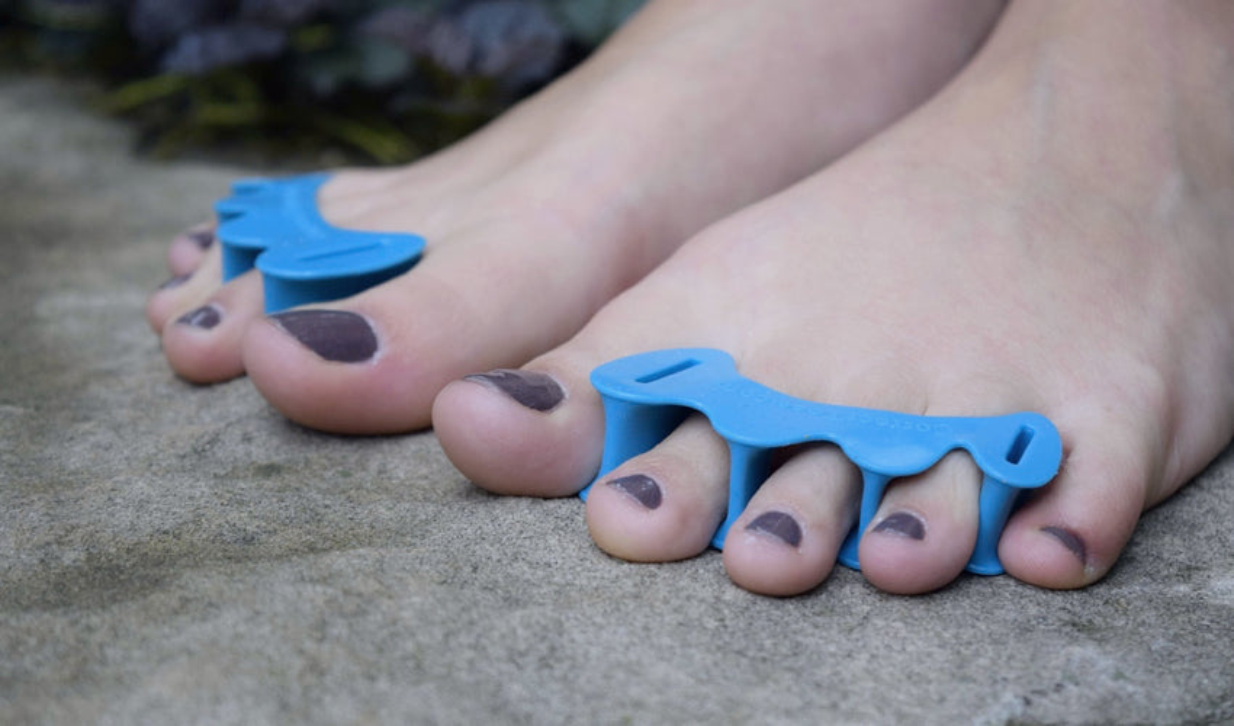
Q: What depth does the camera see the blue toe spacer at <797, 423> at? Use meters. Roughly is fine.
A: roughly 0.30 m
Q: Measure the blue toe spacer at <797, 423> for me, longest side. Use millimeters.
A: roughly 72 mm
